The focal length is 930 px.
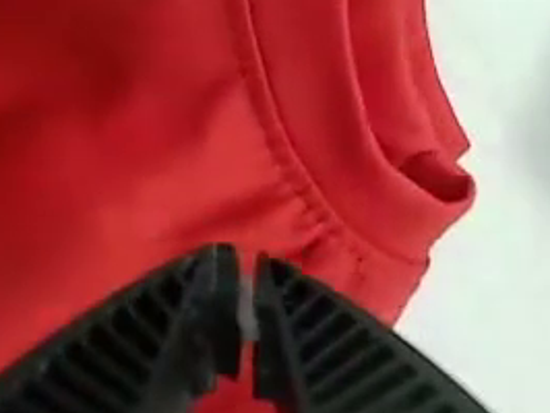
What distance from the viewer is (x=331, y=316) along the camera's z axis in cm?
11.6

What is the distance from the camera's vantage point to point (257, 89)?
0.160m

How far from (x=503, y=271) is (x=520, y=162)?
0.079 ft

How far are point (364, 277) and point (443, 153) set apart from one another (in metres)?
0.027

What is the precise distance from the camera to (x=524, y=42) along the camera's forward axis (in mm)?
189

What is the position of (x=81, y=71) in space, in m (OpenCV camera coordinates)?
(-0.034, -0.024, 0.163)

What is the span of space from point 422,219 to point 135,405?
7.7 centimetres

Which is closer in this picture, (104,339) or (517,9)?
(104,339)

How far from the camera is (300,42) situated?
15.7 centimetres

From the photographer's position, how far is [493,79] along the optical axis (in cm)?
19.1

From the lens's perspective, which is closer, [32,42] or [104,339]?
[104,339]

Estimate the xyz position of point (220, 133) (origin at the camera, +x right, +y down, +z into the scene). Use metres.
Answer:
(-0.010, -0.013, 0.162)

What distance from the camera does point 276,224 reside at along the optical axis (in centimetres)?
16.6

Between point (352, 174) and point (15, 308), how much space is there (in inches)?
2.49

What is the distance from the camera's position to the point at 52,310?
16.6 centimetres

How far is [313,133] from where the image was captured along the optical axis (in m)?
0.161

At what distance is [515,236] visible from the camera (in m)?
0.199

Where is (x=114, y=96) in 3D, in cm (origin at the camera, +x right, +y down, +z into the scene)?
(-2.8, -1.9, 16.2)

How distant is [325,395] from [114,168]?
73 millimetres
